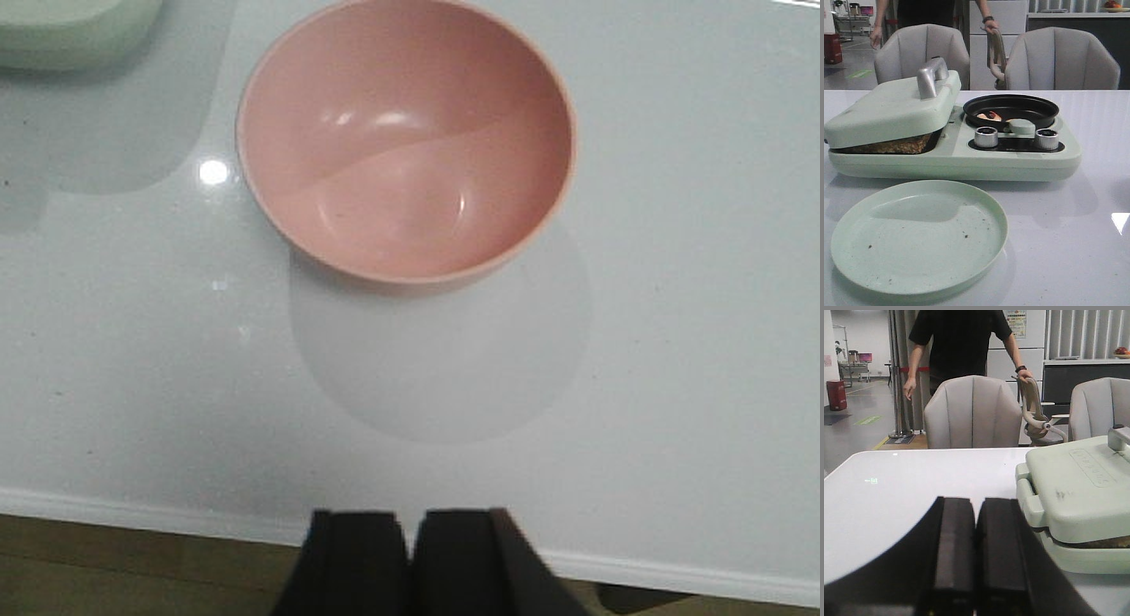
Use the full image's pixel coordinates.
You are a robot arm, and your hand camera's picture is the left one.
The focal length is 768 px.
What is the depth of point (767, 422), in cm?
33.3
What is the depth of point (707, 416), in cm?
33.3
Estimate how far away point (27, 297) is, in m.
0.337
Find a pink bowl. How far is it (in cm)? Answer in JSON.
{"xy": [406, 139], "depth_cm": 35.6}
